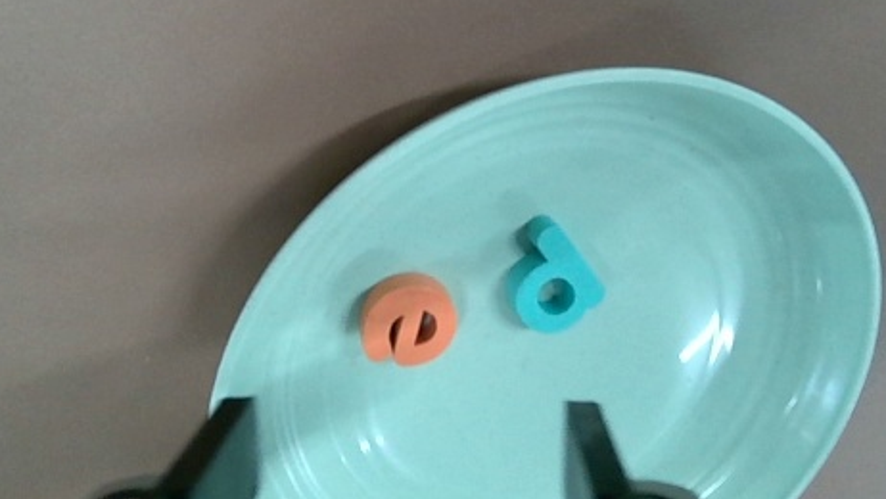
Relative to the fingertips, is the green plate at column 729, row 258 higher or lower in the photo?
Higher
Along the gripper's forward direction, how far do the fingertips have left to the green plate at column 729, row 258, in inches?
2.6 in
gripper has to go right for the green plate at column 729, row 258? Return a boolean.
True
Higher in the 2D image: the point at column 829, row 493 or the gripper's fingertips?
The gripper's fingertips
